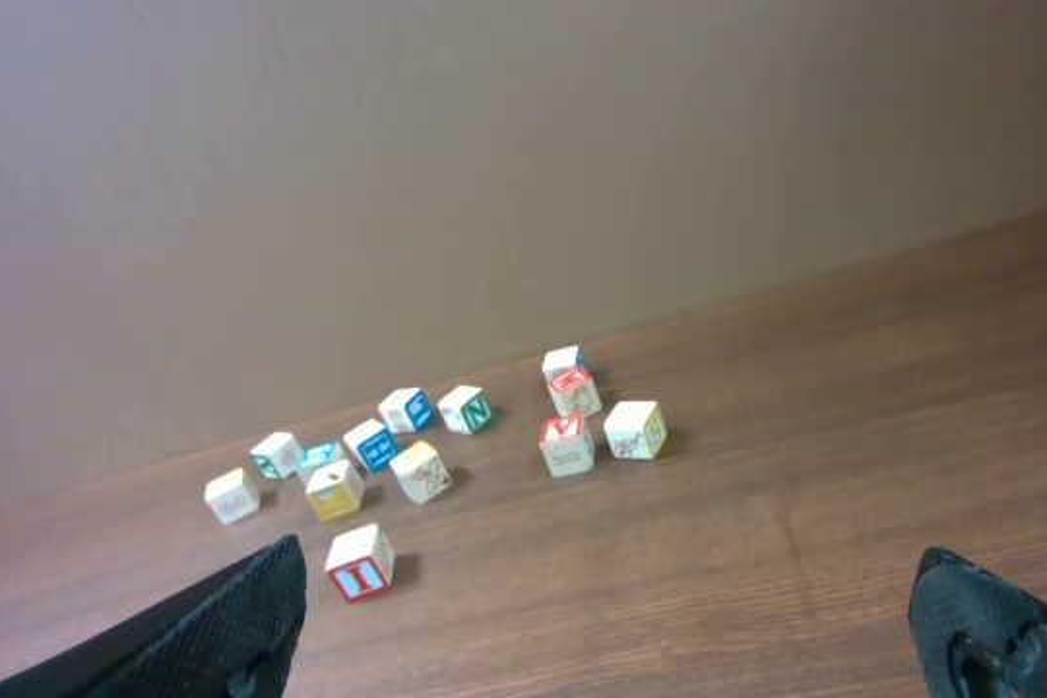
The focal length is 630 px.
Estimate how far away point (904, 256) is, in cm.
60.1
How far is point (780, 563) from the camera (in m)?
0.32
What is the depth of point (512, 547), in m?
0.40
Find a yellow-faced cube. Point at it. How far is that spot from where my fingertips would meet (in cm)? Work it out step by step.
Where the fingertips would meet: at (606, 578), depth ≈ 9.5 cm
Yellow-faced cube: at (336, 485), depth ≈ 47.5 cm
Ahead = object depth - fingertip depth = 47.5 - 9.5 = 38.0 cm
Right of the fingertips ≈ -20.6 cm
Down from the fingertips ≈ 7.0 cm
Total distance = √(ahead² + right² + down²) = √(38.0² + (-20.6)² + 7.0²) = 43.8 cm
